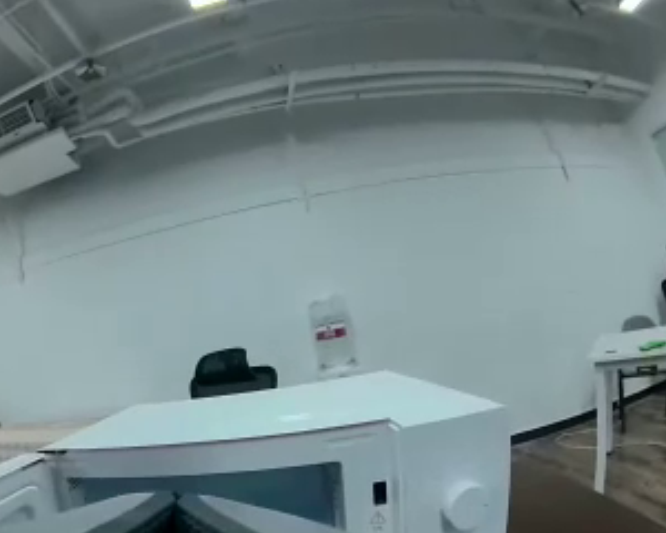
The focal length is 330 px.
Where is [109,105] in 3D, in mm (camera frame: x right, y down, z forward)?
(-1446, -1244, 1982)

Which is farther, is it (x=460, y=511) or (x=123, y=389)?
(x=123, y=389)

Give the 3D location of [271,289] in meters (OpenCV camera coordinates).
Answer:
(-0.424, 0.160, 2.412)

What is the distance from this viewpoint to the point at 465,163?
289.2 cm

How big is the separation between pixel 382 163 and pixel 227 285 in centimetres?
152.2

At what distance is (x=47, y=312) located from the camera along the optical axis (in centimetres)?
208.2

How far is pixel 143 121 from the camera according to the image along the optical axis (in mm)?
2022

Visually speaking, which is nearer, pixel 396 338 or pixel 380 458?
pixel 380 458

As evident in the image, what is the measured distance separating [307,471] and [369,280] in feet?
6.998

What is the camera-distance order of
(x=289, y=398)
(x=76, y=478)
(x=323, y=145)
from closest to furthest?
(x=76, y=478)
(x=289, y=398)
(x=323, y=145)

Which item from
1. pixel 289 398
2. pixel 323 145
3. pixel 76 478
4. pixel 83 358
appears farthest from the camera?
pixel 323 145

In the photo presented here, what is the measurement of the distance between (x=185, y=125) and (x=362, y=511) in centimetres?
253.9

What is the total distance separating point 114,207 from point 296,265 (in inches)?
62.02

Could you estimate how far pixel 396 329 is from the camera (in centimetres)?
248.2

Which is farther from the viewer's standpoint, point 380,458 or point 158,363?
point 158,363

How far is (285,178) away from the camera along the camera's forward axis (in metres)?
2.630

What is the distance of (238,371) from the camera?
5.070 feet

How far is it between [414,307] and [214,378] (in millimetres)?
1536

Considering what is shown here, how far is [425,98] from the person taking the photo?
2.998 meters

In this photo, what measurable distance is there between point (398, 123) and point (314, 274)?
4.767ft

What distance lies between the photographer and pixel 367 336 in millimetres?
2439

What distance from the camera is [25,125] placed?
161.6cm

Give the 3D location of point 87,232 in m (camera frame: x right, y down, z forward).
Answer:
(-1.968, -0.379, 2.302)
